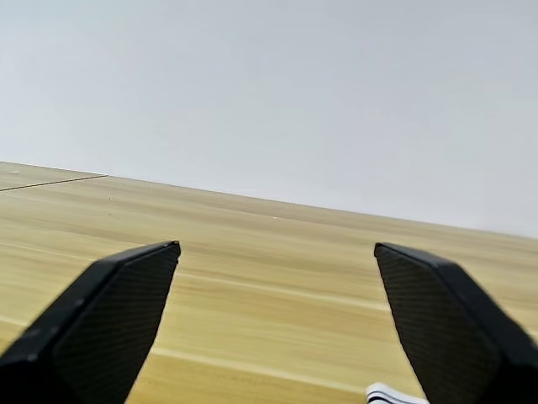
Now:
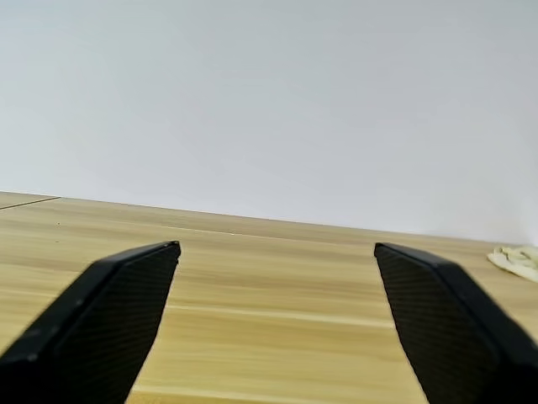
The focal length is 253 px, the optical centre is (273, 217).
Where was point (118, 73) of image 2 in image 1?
[169, 52]
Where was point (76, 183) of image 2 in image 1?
[124, 161]
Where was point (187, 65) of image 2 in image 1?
[238, 43]
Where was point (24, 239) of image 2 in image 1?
[79, 210]
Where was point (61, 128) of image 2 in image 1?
[113, 107]
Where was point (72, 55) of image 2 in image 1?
[126, 33]
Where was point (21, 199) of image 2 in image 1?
[72, 176]
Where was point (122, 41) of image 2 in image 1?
[175, 19]
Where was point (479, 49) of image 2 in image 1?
out of view
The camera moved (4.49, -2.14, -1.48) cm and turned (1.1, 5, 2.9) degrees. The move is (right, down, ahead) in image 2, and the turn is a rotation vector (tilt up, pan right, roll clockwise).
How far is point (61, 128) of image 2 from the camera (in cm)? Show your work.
Match in image 1: (113, 107)
Lens distortion: small
With the camera's turn undone = (113, 107) rotated by (-1.1, -5, -2.9) degrees = (76, 115)
Disparity in x = 76 - 61 = 15 px
Pixels from centre = 76 - 273 = -197 px
Depth = (focal length × move right - pixels from centre × move ahead) / disparity = (253 × 4.49 - (-197) × (-1.48)) / 15 = (1135.97 - 291.56) / 15 = 844.41 / 15 = 56.3 cm
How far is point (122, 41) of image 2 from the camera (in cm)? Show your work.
Match in image 1: (175, 19)
Lens distortion: small
With the camera's turn undone = (175, 19) rotated by (-1.1, -5, -2.9) degrees = (140, 25)
Disparity in x = 140 - 122 = 18 px
Pixels from centre = 140 - 273 = -133 px
Depth = (focal length × move right - pixels from centre × move ahead) / disparity = (253 × 4.49 - (-133) × (-1.48)) / 18 = (1135.97 - 196.84) / 18 = 939.13 / 18 = 52.2 cm
